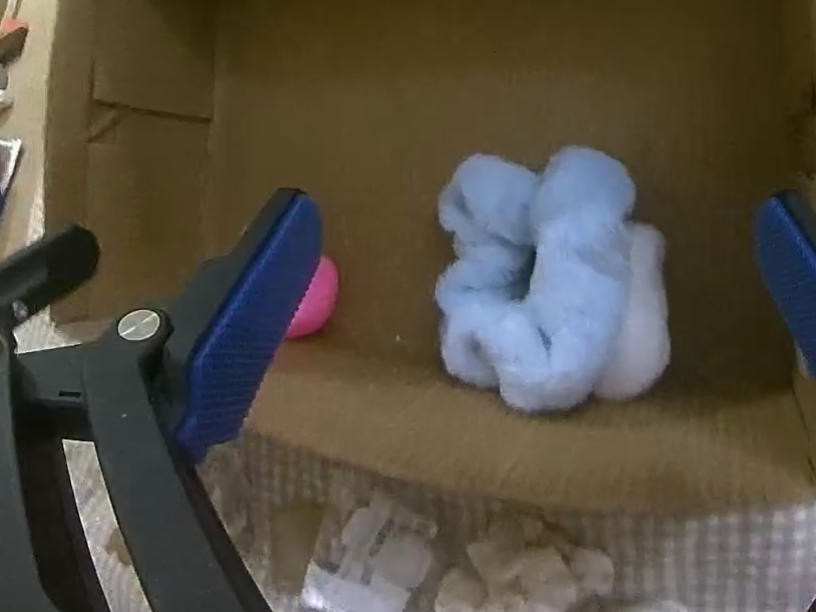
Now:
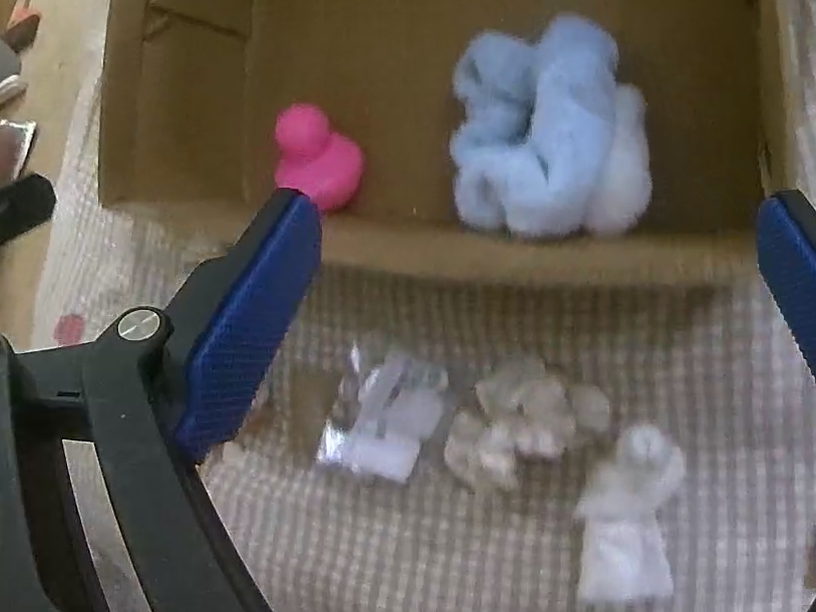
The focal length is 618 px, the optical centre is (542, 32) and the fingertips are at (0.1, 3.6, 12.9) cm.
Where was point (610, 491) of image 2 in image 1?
out of view
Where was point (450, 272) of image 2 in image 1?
[436, 477]
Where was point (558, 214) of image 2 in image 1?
[562, 392]
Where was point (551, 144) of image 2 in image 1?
[555, 314]
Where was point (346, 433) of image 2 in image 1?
[330, 575]
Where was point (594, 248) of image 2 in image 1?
[604, 426]
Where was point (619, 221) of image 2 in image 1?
[632, 387]
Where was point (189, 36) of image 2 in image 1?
[141, 130]
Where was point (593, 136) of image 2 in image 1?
[605, 302]
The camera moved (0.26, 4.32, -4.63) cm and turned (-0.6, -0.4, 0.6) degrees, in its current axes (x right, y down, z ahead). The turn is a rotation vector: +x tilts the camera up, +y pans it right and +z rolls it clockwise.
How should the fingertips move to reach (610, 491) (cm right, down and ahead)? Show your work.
Same point in image 1: out of view, so can't triangulate
Depth ≈ 16.9 cm
Right of the camera ≈ 2.3 cm
Down from the camera ≈ 15.8 cm
From the fingertips = (right, down, depth) - fingertips = (2.3, 15.8, 16.9) - (0.1, 3.6, 12.9) = (2.2, 12.2, 4.0) cm
Between the fingers? no
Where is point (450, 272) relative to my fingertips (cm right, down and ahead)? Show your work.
Same point in image 1: (436, 477)
Lens distortion: too large to triangulate
Depth ≈ 17.8 cm
Right of the camera ≈ -2.8 cm
Down from the camera ≈ 7.3 cm
From the fingertips = (right, down, depth) - fingertips = (-2.8, 7.3, 17.8) - (0.1, 3.6, 12.9) = (-2.9, 3.7, 4.9) cm
Between the fingers? no
